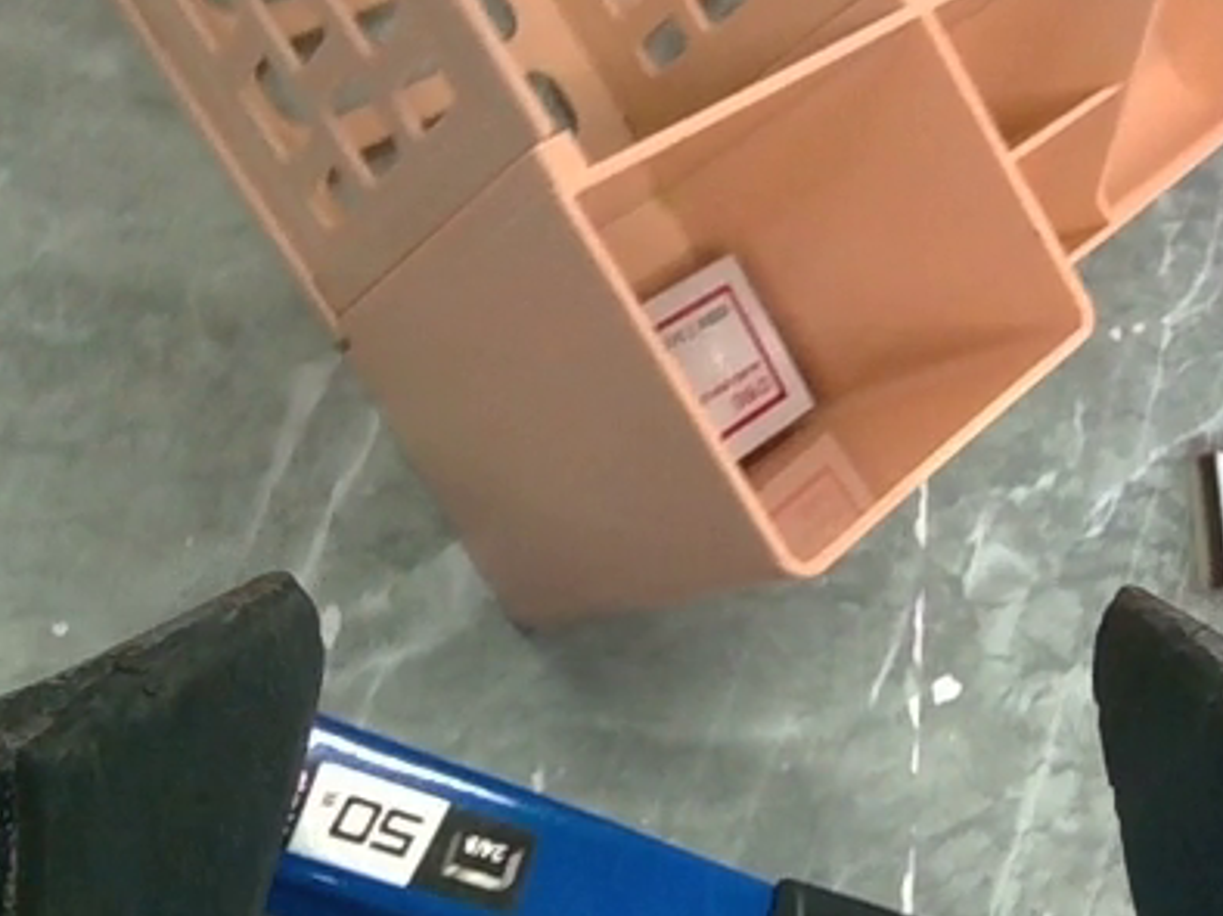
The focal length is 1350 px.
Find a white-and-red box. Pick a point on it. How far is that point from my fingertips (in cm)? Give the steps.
Where the fingertips would meet: pixel (702, 603), depth ≈ 14.9 cm
White-and-red box: pixel (709, 315), depth ≈ 27.3 cm
Forward = object depth − fingertip depth = 27.3 − 14.9 = 12.4 cm
Right of the fingertips ≈ -0.4 cm
Down from the fingertips ≈ -4.4 cm
Distance = √(forward² + right² + down²) = √(12.4² + (-0.4)² + (-4.4)²) = 13.2 cm
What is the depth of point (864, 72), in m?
0.24
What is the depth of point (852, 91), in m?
0.24
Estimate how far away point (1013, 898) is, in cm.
31.2
